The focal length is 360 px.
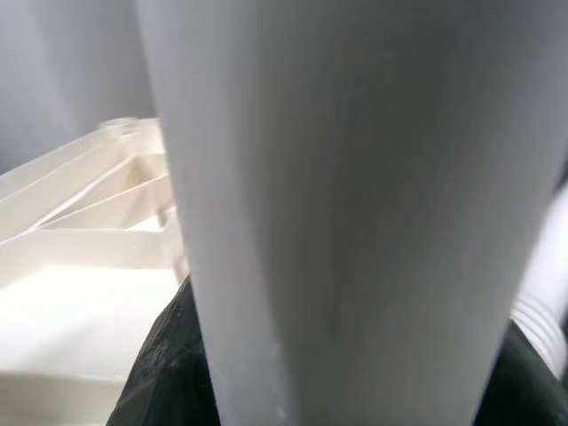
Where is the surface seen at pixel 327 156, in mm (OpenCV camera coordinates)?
(6, -7, 48)

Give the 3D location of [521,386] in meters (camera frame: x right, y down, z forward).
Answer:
(0.040, 0.030, 0.060)

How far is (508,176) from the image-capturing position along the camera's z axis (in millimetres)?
84

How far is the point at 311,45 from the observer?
0.045m

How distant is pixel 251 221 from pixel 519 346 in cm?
5.3

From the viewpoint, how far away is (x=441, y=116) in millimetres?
47

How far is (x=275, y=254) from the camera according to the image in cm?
5.4

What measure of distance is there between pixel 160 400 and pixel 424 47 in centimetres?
6.2

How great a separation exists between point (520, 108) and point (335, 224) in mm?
42

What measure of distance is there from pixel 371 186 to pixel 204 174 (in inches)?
1.03

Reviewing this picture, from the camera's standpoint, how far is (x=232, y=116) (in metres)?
0.050

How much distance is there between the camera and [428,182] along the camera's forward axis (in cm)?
5.0

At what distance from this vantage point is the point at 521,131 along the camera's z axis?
0.084 metres

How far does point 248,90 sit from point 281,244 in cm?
2.2

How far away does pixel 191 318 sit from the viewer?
6.4 centimetres

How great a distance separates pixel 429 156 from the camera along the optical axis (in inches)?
1.91

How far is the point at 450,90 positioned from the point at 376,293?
0.098ft

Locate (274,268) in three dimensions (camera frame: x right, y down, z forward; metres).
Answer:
(-0.001, 0.009, 0.054)
